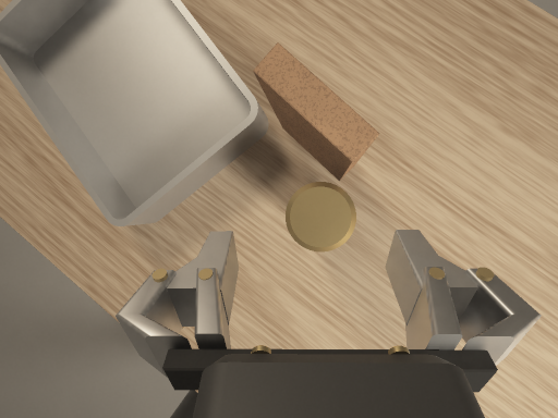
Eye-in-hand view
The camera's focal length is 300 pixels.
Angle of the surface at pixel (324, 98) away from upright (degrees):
90
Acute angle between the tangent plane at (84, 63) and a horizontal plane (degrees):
0
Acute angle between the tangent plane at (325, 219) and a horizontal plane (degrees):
0
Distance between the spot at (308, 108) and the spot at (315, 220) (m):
0.079
